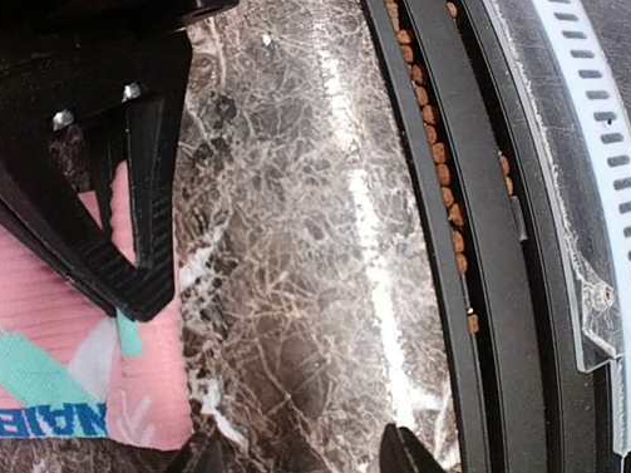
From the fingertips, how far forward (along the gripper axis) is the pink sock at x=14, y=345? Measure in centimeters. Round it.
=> 3
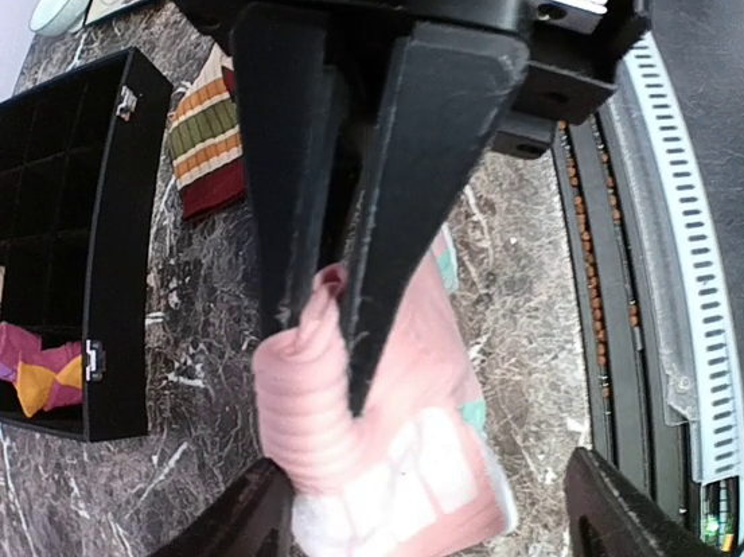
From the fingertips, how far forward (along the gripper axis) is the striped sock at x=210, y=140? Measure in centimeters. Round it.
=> 33
